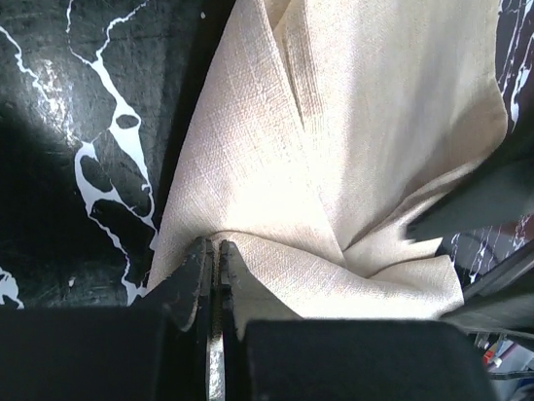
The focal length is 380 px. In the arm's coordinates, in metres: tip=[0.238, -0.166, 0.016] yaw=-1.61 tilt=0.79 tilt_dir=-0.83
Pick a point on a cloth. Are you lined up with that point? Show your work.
Cloth: pixel (349, 103)
Spot straight below the gripper: (219, 248)
Offset right in the picture ≈ 0.083 m
Offset up in the picture ≈ 0.051 m
Picture right, in the arm's axes = (cos(yaw), sin(yaw)) = (cos(-1.61), sin(-1.61)) = (-0.039, -0.999)
Picture up, in the arm's axes = (-sin(yaw), cos(yaw)) = (0.999, -0.039)
Move = offset right × picture right + offset up × picture up = 0.083 × (-0.039, -0.999) + 0.051 × (0.999, -0.039) = (0.048, -0.085) m
Target = tip + move = (0.238, -0.166) + (0.048, -0.085) = (0.286, -0.251) m
Length of the move = √(0.048² + (-0.085)²) = 0.098 m
Lined up (within 0.02 m)? 0.098 ≥ 0.02, so no
